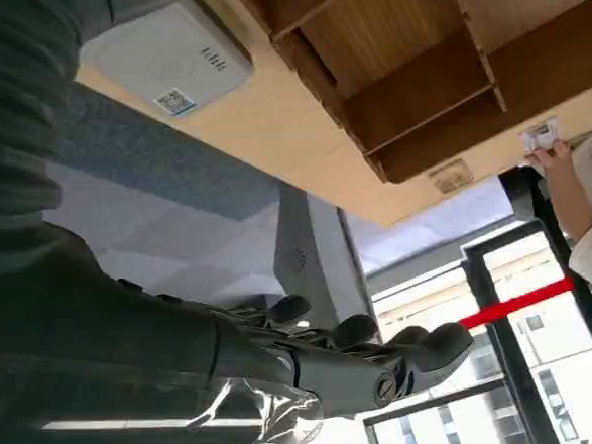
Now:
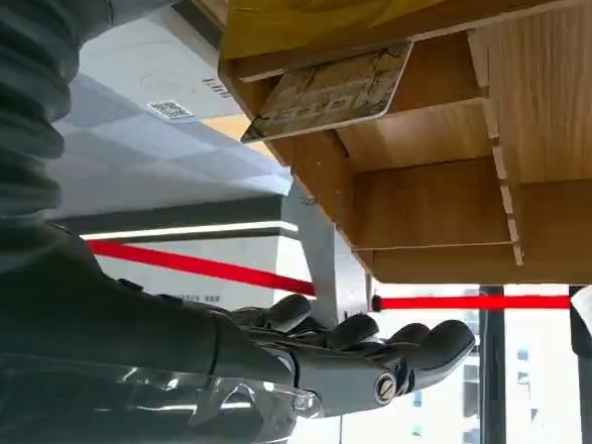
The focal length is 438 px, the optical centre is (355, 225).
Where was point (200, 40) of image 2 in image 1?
[194, 7]
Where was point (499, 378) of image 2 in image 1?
[537, 405]
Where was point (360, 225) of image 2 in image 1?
[364, 129]
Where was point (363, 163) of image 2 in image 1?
[349, 88]
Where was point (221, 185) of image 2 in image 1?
[202, 302]
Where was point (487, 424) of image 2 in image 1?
out of view
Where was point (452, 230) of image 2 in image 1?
[441, 100]
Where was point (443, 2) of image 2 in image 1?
out of view
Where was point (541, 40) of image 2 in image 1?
out of view
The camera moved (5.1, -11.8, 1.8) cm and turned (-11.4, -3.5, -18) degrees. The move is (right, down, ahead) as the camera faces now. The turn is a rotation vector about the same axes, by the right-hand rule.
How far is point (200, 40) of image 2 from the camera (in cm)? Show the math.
In image 1: (194, 7)
Lens distortion: small
Without the rotation = (194, 7) rotated by (11.4, 3.5, 18) degrees = (301, -152)
Shift in y = -152 - 40 = -192 px
Pixels from centre = -152 - 225 = -377 px
Depth = (focal length × move down - pixels from centre × move ahead) / shift = (438 × (-11.8) - (-377) × 1.8) / (-192) = (-5168.4 - (-678.6)) / (-192) = -4489.8 / (-192) = 23.4 cm
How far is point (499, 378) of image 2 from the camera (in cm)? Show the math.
In image 1: (537, 405)
Lens distortion: small
Without the rotation = (537, 405) rotated by (11.4, 3.5, 18) degrees = (506, 362)
Shift in y = 362 - 378 = -16 px
Pixels from centre = 362 - 225 = 137 px
Depth = (focal length × move down - pixels from centre × move ahead) / shift = (438 × (-11.8) - 137 × 1.8) / (-16) = (-5168.4 - 246.6) / (-16) = -5415 / (-16) = 338.4 cm
